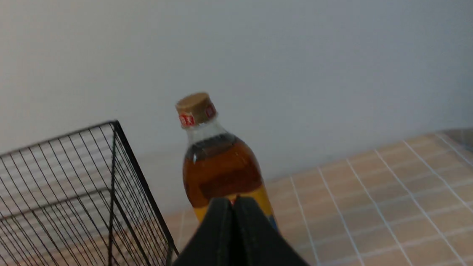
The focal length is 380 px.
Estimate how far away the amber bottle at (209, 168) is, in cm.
36.0
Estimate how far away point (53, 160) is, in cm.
61.9
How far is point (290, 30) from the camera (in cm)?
55.0
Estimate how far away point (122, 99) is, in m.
0.586
